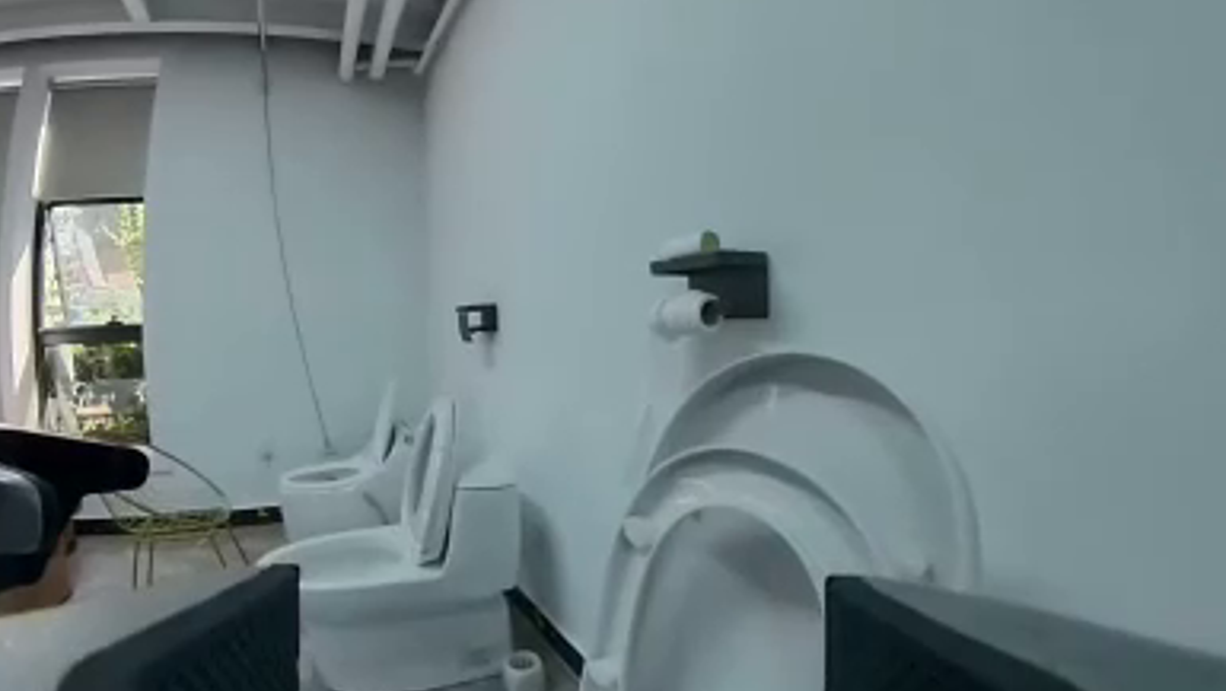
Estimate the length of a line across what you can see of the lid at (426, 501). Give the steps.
Actual size ≈ 43.4 cm
Edge pixels: (419, 562), (439, 400)
Apparent size = √((439 - 419)² + (562 - 400)²) = 163 px
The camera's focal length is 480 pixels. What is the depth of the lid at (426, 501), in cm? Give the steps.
Depth = focal length · actual size / apparent size = 480 · 43.4 / 163 = 127.8 cm
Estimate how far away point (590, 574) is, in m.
1.16
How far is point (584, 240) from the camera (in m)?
1.14
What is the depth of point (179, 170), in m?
2.10
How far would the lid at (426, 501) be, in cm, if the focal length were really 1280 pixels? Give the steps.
Depth = focal length · actual size / apparent size = 1280 · 43.4 / 163 = 340.8 cm
